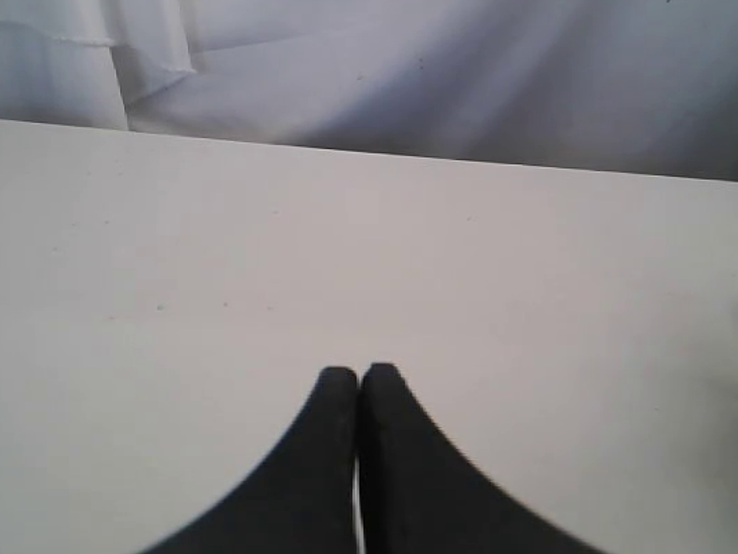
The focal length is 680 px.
the point at (563, 37) depth estimate: 793 mm
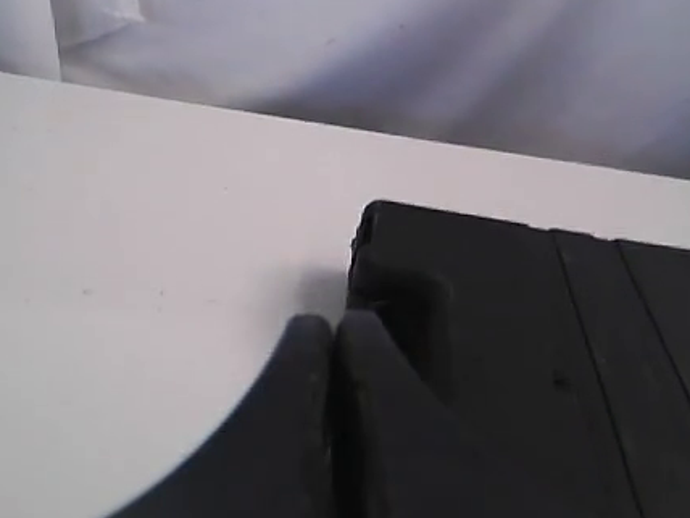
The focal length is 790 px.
the point at (481, 513) depth estimate: 68 mm
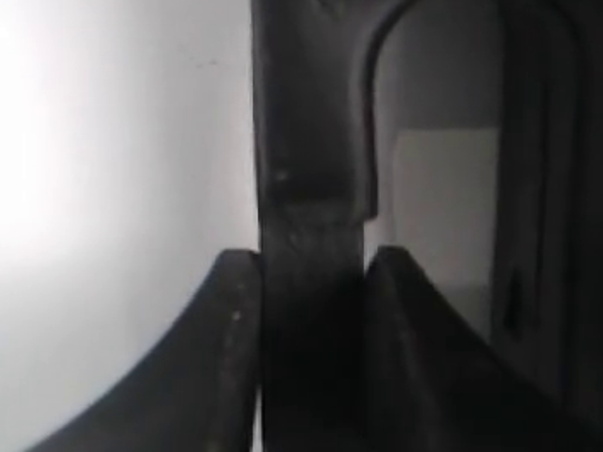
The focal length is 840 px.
the point at (222, 345) depth estimate: 91 mm
